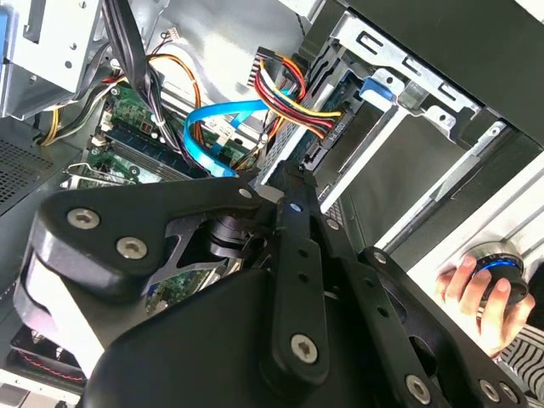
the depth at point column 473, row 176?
174 mm
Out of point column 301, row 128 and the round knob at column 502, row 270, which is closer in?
point column 301, row 128
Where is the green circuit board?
The green circuit board is inside the open metal case, under the cables.
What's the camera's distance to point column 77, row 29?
157 mm
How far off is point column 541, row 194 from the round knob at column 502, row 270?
96 mm
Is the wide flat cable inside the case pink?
No, it's blue.
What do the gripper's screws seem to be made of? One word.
Metal
